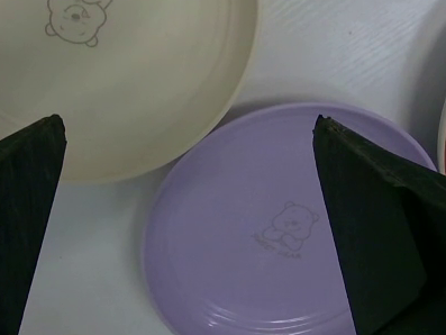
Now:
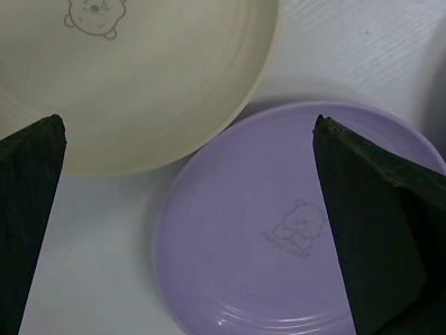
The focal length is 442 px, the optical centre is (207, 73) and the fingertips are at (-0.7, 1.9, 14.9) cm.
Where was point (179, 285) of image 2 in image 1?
[169, 289]
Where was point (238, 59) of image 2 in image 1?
[221, 62]
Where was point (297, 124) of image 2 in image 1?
[283, 125]
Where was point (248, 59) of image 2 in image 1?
[231, 62]
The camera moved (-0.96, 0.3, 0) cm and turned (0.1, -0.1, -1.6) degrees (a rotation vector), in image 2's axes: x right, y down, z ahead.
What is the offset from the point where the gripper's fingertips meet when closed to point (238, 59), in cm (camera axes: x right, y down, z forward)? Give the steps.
In image 1: (221, 62)
Lens distortion: small
Without the rotation = (221, 62) rotated by (-0.1, 0.1, 1.6) degrees = (222, 63)
Disparity in x = 222 - 238 = -16 px
Pixels from centre = 222 - 207 = 15 px
Depth = (focal length × move right - pixels from centre × move ahead) / disparity = (442 × (-0.96) - 15 × 0) / (-16) = (-424.32 - 0) / (-16) = -424.32 / (-16) = 26.5 cm
Right of the camera = (x - centre x) × depth / focal length = (238 - 207) × 26.5 / 442 = 1.9 cm
Down from the camera = (y - centre y) × depth / focal length = (59 - 73) × 26.5 / 442 = -0.8 cm
From the fingertips = (right, down, depth) - fingertips = (1.9, -0.8, 26.5) - (-0.7, 1.9, 14.9) = (2.6, -2.7, 11.6) cm
Between the fingers? no
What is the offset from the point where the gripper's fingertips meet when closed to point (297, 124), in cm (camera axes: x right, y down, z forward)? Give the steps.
In image 1: (283, 125)
Lens distortion: small
Without the rotation = (283, 125) rotated by (-0.1, 0.1, 1.6) degrees = (282, 128)
Disparity in x = 282 - 297 = -15 px
Pixels from centre = 282 - 207 = 75 px
Depth = (focal length × move right - pixels from centre × move ahead) / disparity = (442 × (-0.96) - 75 × 0) / (-15) = (-424.32 - 0) / (-15) = -424.32 / (-15) = 28.3 cm
Right of the camera = (x - centre x) × depth / focal length = (297 - 207) × 28.3 / 442 = 5.8 cm
Down from the camera = (y - centre y) × depth / focal length = (124 - 73) × 28.3 / 442 = 3.3 cm
From the fingertips = (right, down, depth) - fingertips = (5.8, 3.3, 28.3) - (-0.7, 1.9, 14.9) = (6.5, 1.4, 13.4) cm
Between the fingers? no
